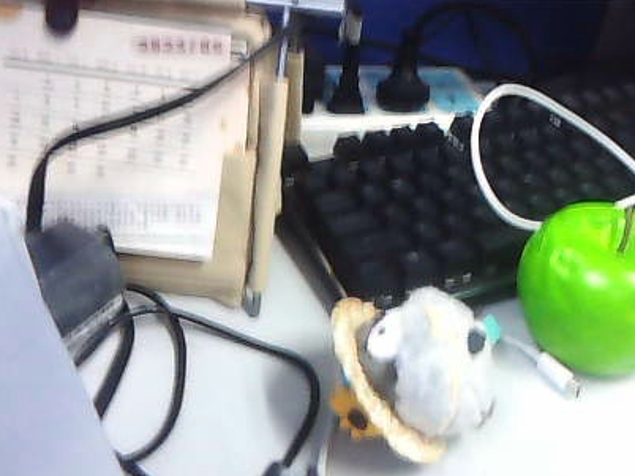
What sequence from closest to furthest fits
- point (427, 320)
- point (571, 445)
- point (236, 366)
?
1. point (427, 320)
2. point (571, 445)
3. point (236, 366)

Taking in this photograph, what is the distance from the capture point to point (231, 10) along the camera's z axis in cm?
34.4

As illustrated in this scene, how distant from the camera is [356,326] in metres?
0.310

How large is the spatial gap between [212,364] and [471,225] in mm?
156

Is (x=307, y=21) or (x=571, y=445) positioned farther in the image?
(x=307, y=21)

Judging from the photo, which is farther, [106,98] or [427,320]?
[106,98]

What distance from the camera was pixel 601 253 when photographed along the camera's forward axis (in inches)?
12.83

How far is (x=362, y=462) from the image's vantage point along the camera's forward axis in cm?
30.9

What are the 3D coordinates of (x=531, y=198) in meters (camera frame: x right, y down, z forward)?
(0.125, -0.023, 0.413)

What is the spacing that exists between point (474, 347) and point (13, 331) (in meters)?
0.175

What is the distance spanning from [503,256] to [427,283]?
4.7 centimetres

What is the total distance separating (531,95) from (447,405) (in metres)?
0.217

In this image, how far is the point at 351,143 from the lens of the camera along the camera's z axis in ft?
1.440

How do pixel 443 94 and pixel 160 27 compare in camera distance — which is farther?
pixel 443 94

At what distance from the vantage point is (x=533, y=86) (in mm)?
543

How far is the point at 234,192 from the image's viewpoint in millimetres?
358

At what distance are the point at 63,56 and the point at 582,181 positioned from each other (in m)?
0.300

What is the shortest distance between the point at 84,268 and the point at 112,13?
0.123m

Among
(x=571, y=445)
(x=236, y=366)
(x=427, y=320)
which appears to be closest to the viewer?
(x=427, y=320)

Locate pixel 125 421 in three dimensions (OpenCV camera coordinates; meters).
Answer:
(-0.082, 0.079, 0.323)

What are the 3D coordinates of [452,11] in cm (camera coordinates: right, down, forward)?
(11.2, -18.8, 58.1)

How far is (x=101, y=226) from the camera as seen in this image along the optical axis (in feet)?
1.153

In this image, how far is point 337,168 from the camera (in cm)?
41.7
